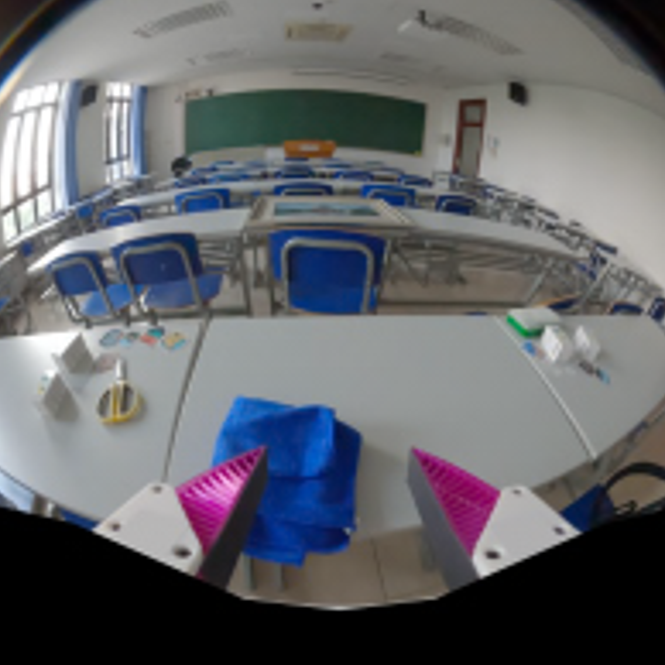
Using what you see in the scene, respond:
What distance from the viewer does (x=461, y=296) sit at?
2263mm

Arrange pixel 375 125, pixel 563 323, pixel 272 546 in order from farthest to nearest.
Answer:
pixel 375 125 → pixel 563 323 → pixel 272 546

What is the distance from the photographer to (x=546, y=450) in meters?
0.327

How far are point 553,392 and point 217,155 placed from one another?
7.062 metres

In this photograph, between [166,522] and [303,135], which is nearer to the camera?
[166,522]

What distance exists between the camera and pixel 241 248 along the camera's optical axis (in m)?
1.185

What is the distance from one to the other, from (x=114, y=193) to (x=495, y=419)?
5.285 meters

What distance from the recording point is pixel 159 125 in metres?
4.553

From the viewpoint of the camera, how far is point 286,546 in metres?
0.223

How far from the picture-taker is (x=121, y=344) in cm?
46.5

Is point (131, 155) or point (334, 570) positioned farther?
point (131, 155)

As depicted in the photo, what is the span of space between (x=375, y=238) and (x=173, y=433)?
2.572ft

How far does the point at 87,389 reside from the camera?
367 mm

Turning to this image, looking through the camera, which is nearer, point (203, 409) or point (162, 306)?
point (203, 409)

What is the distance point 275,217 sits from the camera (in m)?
1.075

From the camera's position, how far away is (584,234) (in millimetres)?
2516

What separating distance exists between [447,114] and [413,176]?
516.4 cm

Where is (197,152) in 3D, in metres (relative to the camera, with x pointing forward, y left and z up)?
(5.255, 3.023, 4.000)

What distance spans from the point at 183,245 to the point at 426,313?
1.515 meters

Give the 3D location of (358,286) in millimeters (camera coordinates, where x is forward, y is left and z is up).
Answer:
(1036, -89, 162)

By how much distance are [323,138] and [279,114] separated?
46.43 inches

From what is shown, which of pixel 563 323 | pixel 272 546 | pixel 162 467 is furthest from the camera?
pixel 563 323

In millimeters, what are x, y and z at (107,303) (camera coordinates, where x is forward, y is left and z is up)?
(1043, 995, 134)
